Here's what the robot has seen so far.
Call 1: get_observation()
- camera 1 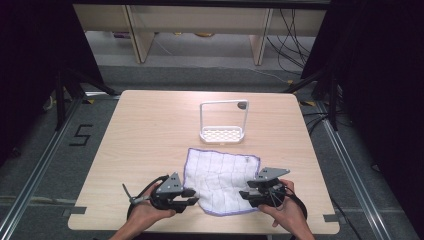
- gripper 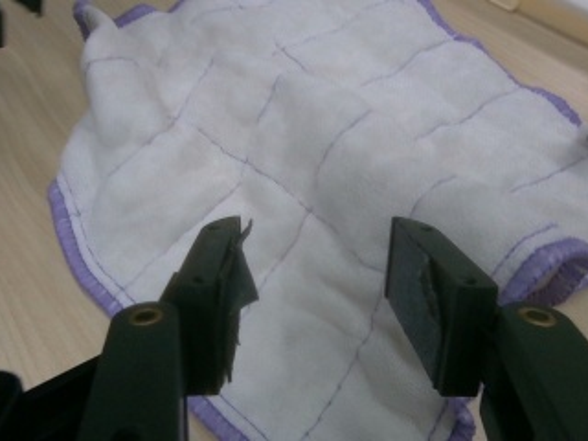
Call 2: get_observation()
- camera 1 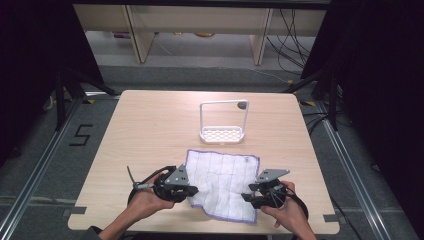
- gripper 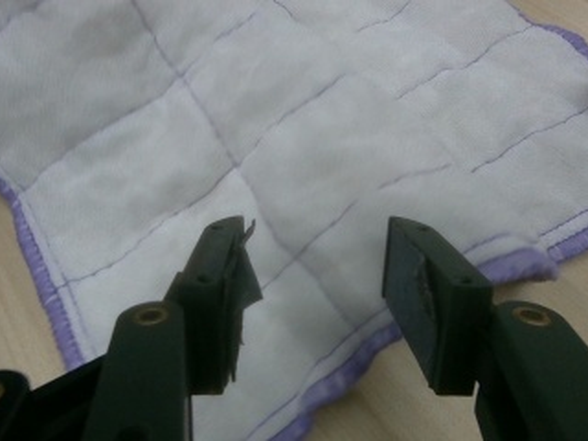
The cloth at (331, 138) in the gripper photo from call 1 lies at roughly 159mm from the camera.
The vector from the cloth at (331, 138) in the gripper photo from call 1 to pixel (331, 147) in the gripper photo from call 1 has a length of 4mm.
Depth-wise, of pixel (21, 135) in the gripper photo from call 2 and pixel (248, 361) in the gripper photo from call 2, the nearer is pixel (248, 361) in the gripper photo from call 2.
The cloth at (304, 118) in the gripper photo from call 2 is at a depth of 156mm.
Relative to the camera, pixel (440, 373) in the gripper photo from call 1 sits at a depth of 76mm.
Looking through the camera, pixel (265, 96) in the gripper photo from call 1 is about 183mm away.
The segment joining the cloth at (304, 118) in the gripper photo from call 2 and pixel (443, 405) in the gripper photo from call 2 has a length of 110mm.
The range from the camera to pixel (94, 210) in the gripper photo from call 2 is 154mm.
